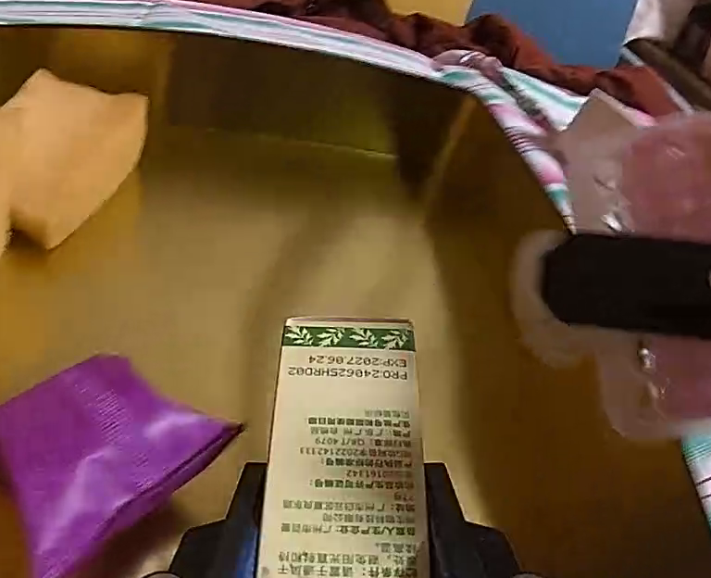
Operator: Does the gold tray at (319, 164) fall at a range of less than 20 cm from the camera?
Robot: no
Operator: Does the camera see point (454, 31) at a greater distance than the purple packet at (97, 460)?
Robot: yes
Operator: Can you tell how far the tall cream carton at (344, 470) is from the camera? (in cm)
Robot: 10.5 cm
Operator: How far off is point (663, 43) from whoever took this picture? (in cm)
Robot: 124.8 cm
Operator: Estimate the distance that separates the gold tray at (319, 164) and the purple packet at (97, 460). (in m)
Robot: 0.207 m
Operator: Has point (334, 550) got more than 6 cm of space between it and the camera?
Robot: yes
